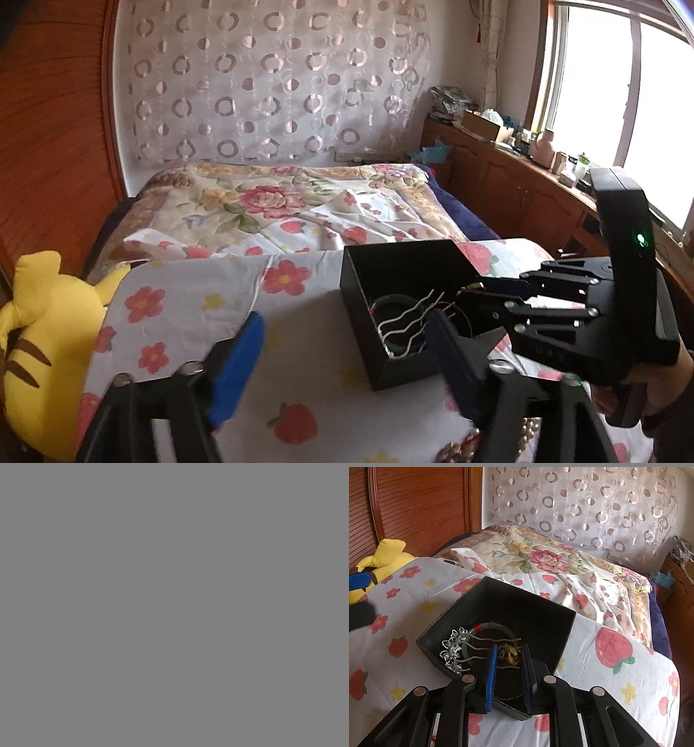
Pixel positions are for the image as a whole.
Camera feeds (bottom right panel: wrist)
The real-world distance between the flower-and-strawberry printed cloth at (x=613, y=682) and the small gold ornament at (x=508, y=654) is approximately 15.2 centimeters.
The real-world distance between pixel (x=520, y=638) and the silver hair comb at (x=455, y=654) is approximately 8.4 centimeters.
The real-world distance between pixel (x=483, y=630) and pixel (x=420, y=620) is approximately 10.6 centimeters.
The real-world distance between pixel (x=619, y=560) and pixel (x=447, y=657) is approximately 205.8 centimeters.
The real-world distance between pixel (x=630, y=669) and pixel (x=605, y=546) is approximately 185.7 centimeters.
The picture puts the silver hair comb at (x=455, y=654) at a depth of 16.9 centimeters.
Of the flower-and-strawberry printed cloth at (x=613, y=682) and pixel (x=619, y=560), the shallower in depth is the flower-and-strawberry printed cloth at (x=613, y=682).
